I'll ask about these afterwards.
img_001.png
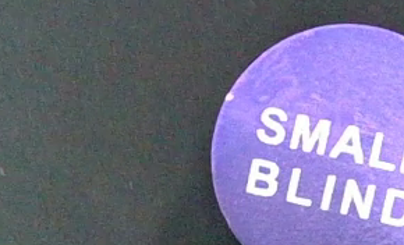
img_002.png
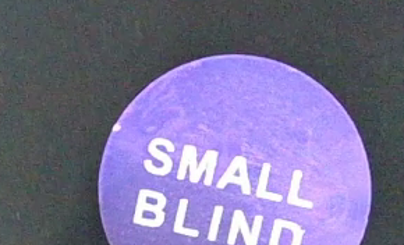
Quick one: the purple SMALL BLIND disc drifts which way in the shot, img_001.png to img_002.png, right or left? Left.
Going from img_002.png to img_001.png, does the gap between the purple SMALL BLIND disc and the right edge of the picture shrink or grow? Shrink.
